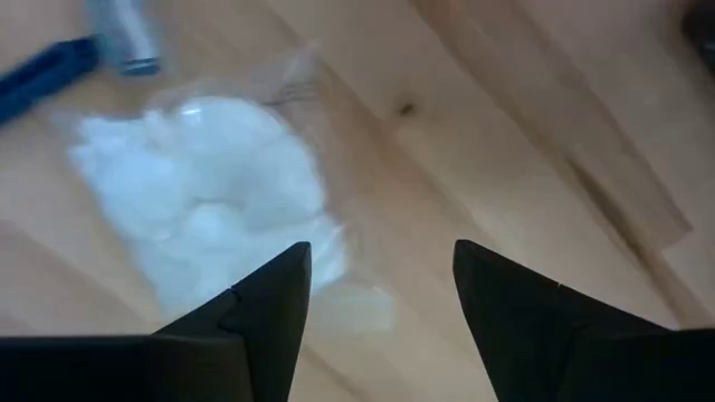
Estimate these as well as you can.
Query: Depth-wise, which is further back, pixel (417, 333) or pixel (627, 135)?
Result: pixel (417, 333)
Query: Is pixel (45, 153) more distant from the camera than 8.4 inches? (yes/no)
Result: no
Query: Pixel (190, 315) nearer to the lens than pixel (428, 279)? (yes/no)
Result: yes
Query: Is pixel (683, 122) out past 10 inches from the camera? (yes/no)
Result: no
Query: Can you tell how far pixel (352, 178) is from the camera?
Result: about 5.3 inches
